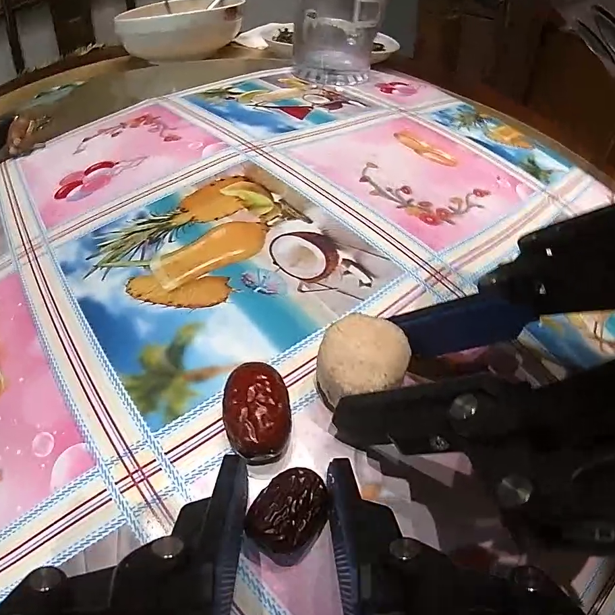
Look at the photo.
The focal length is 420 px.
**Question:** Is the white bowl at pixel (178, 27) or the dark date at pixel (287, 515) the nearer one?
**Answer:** The white bowl at pixel (178, 27) and the dark date at pixel (287, 515) differ in depth, and the closer of them is the dark date.

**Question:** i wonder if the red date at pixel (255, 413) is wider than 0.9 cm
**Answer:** Yep.

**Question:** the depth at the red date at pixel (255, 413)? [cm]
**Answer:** In camera coordinates, the red date at pixel (255, 413) has a depth of 12.6 cm.

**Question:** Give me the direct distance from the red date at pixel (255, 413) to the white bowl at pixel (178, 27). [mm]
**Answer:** The real-world distance between the red date at pixel (255, 413) and the white bowl at pixel (178, 27) is approximately 492 mm.

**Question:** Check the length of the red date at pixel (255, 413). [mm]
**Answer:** End to end, the red date at pixel (255, 413) spans about 33 mm.

